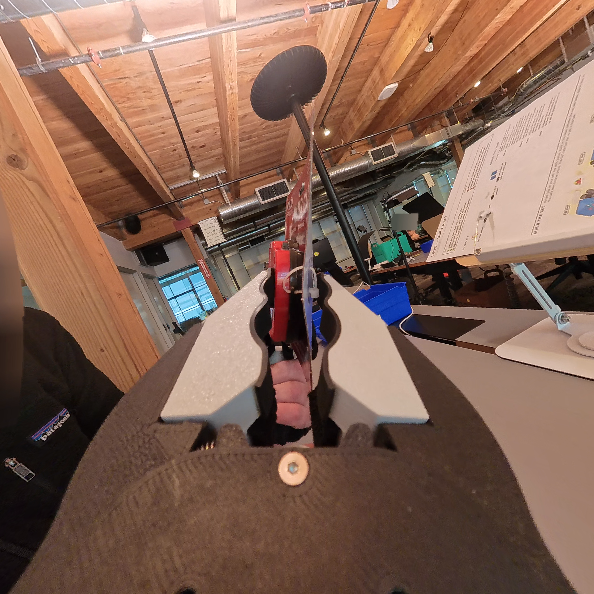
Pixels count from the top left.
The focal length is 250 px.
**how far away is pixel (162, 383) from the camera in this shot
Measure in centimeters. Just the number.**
7.0

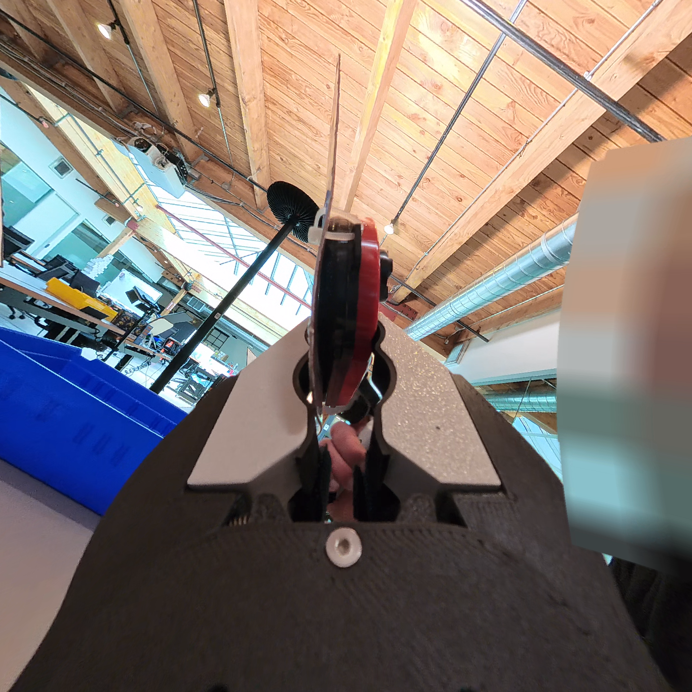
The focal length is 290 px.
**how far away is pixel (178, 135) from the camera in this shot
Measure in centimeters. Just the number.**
402.7

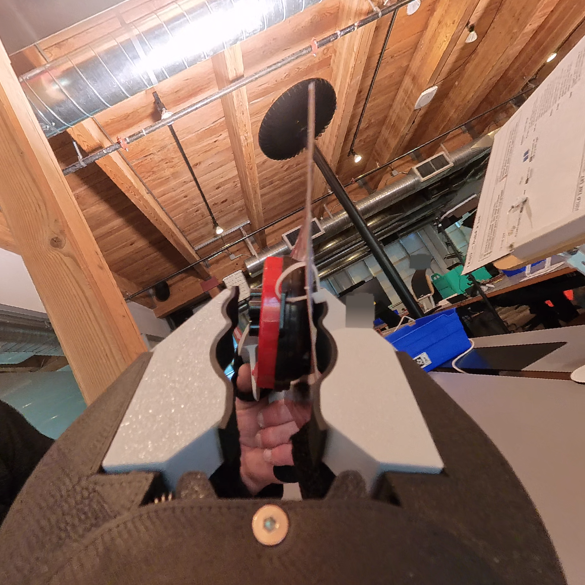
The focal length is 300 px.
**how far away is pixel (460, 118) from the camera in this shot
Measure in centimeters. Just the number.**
540.6

